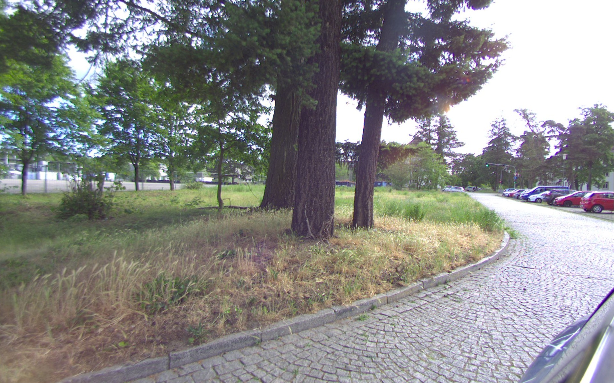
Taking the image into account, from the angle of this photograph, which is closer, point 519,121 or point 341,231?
point 341,231

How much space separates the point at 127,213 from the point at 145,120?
15387 mm

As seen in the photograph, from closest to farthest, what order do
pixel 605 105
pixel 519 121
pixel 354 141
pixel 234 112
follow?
pixel 234 112, pixel 354 141, pixel 605 105, pixel 519 121

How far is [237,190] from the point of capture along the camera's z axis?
3006cm

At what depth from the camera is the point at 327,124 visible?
17.7 ft

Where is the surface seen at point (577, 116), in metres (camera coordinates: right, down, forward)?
(56.07, -14.04, 64.82)

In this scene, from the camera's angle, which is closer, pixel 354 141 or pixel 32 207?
pixel 354 141

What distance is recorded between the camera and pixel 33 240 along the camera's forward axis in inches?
241

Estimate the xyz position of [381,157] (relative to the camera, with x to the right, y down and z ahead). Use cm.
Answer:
(211, -78, 853)

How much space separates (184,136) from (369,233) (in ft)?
22.3

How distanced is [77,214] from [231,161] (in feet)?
18.7

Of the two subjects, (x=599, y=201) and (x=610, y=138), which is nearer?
(x=599, y=201)

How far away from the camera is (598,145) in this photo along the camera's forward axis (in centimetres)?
5472

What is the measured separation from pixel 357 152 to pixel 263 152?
138 inches

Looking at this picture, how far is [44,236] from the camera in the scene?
6434 millimetres

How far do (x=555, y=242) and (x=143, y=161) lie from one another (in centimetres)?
2527

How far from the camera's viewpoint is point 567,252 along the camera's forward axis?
294 inches

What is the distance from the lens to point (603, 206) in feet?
71.5

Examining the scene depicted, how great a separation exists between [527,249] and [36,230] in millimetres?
11154

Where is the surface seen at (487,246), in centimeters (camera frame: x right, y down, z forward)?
(427, 131, 733)

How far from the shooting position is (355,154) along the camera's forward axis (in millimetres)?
8115

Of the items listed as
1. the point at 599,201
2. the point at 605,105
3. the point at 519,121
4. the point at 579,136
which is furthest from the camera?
the point at 519,121

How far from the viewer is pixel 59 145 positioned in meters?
20.0
